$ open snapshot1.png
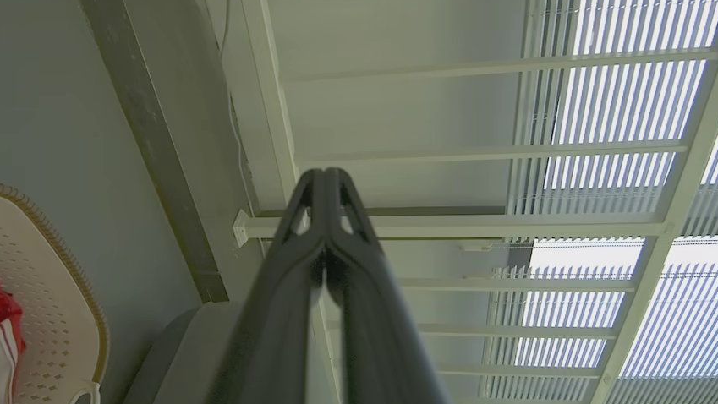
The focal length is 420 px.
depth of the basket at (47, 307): 45 cm
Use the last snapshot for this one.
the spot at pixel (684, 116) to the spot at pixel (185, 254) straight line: 108 cm
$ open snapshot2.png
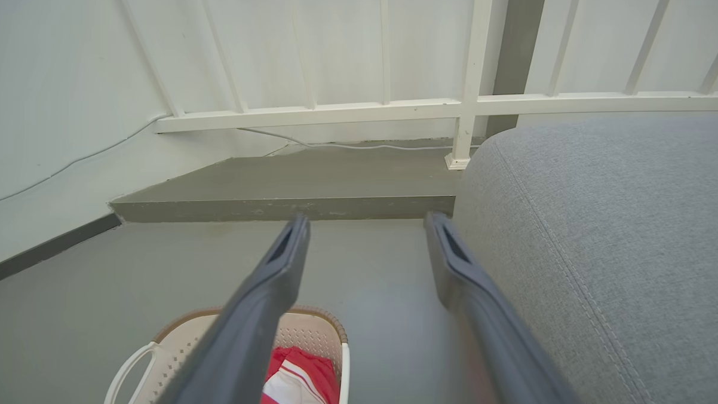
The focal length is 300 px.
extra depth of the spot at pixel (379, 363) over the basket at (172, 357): 7 cm
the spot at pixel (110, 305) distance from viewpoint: 63 cm
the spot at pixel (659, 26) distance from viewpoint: 59 cm
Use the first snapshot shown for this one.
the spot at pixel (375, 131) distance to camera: 109 cm
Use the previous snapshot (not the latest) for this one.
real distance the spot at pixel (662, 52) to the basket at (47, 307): 105 cm
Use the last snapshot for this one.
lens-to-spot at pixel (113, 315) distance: 61 cm
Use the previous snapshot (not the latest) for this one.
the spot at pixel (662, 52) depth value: 77 cm
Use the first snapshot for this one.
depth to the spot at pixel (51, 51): 52 cm
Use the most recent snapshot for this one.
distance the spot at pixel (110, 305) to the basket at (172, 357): 34 cm
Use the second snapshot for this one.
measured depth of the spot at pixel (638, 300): 20 cm
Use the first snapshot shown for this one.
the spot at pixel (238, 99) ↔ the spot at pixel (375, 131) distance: 37 cm
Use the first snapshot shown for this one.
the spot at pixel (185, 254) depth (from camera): 91 cm
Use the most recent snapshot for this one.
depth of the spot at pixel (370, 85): 94 cm
